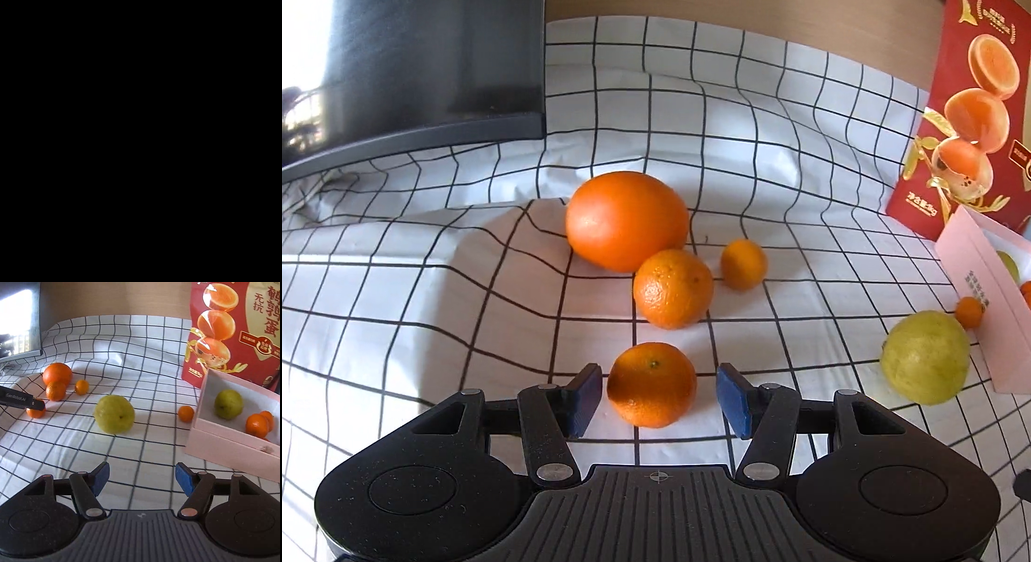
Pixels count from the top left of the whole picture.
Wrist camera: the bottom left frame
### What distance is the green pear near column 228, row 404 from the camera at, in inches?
10 in.

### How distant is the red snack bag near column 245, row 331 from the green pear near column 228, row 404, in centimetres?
Somewhere around 17 cm.

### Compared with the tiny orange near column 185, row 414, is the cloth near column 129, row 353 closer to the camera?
Nope

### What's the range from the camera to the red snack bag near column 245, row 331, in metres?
The depth is 0.24 m.

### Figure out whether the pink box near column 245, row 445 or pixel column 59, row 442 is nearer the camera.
Should be the pink box near column 245, row 445.

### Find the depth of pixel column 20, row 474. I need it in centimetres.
About 19 cm.

